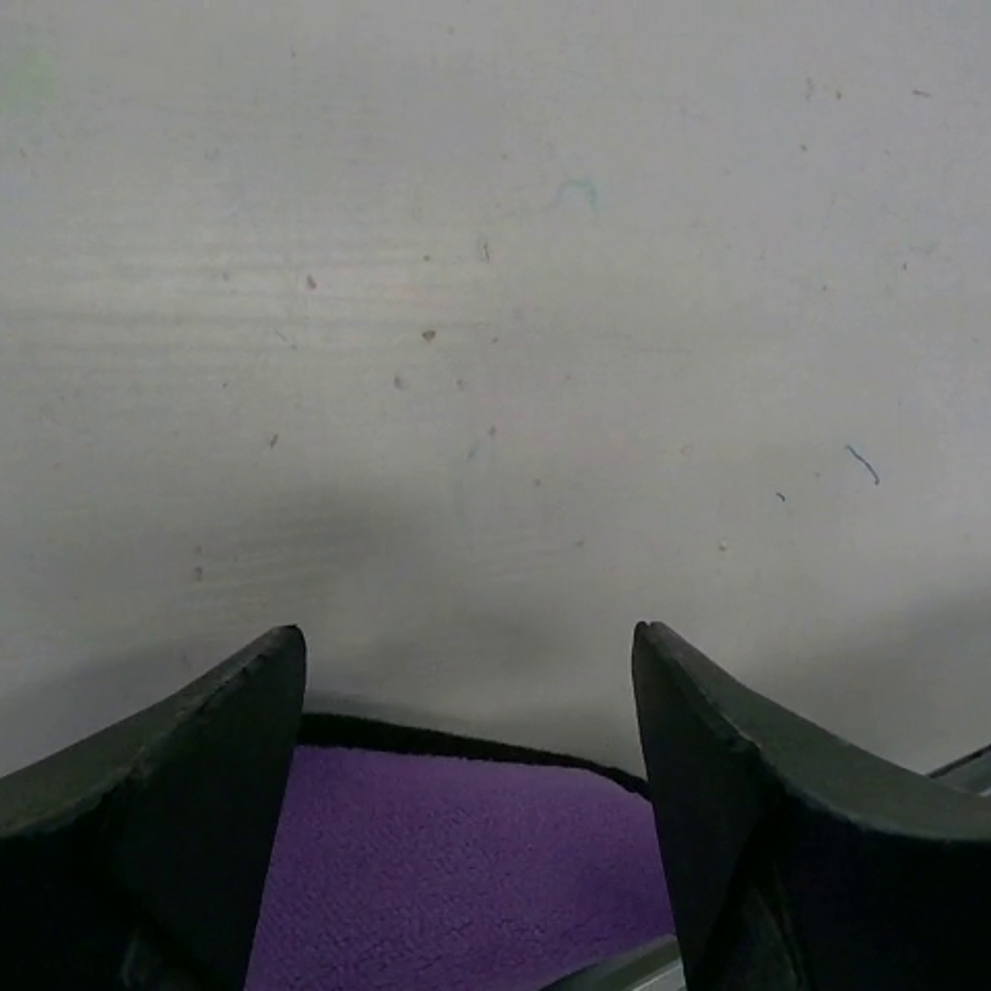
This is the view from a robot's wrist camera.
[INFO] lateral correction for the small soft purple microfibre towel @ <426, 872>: Left
